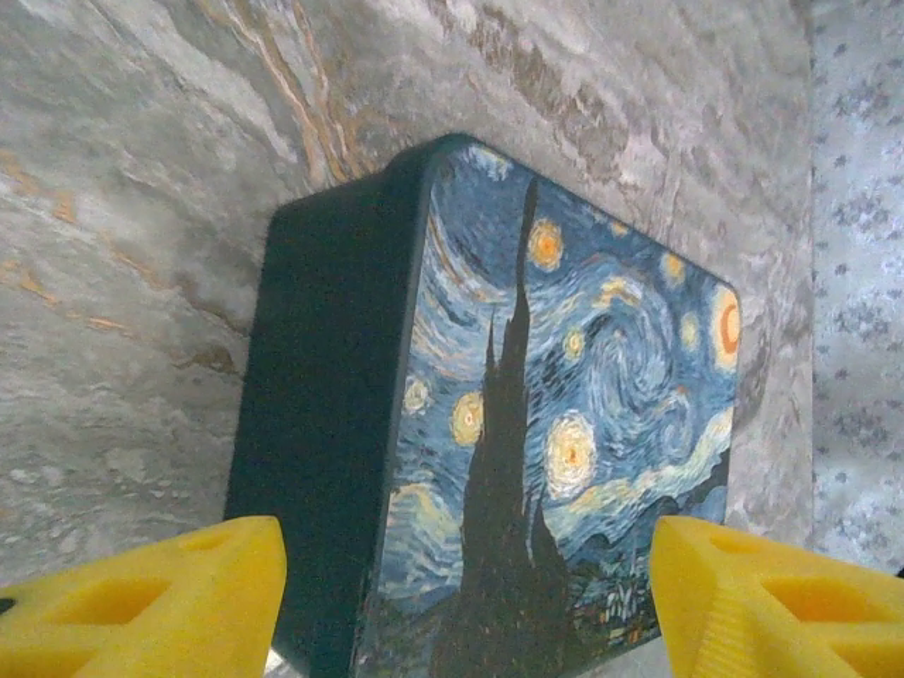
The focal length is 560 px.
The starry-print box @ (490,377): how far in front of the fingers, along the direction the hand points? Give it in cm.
3.9 centimetres ahead.
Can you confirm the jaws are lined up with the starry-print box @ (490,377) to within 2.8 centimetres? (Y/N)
Y.
